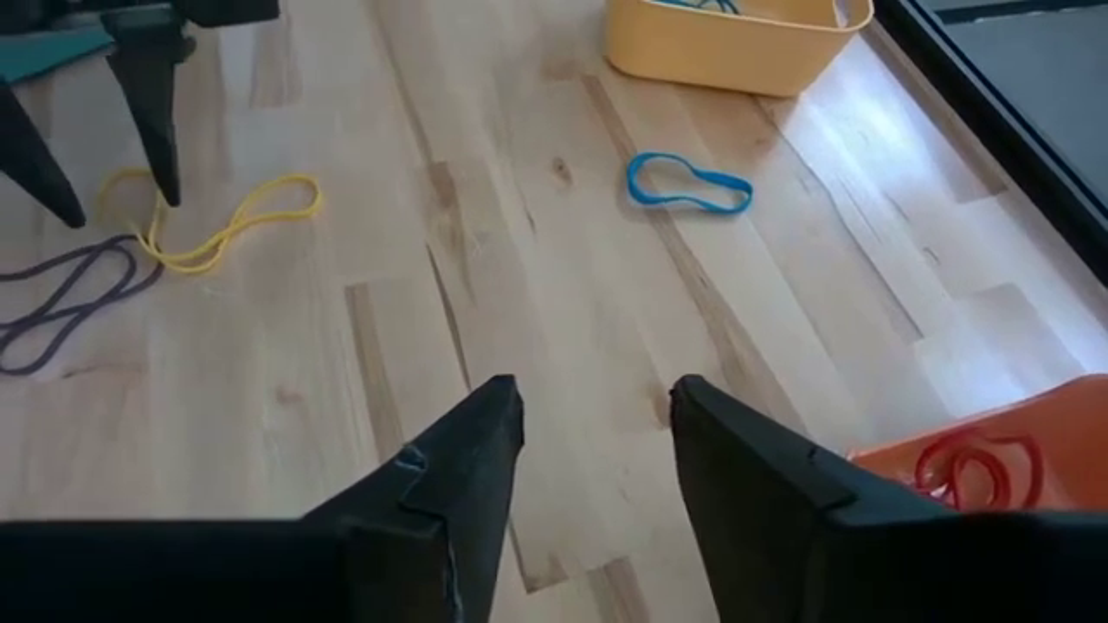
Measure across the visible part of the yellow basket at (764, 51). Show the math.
Actual size: about 13.4 cm
Edges: (606, 48), (840, 48)
Size in the image = 840 - 606 = 234 px
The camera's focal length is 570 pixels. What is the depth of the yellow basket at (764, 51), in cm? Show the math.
Depth = focal length * actual size / size in the image = 570 * 13.4 / 234 = 32.6 cm
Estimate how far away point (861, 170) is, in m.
0.341
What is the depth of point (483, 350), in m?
0.264
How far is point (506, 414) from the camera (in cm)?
8.7
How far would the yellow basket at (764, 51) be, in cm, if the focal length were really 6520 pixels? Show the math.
Depth = focal length * actual size / size in the image = 6520 * 13.4 / 234 = 373.4 cm
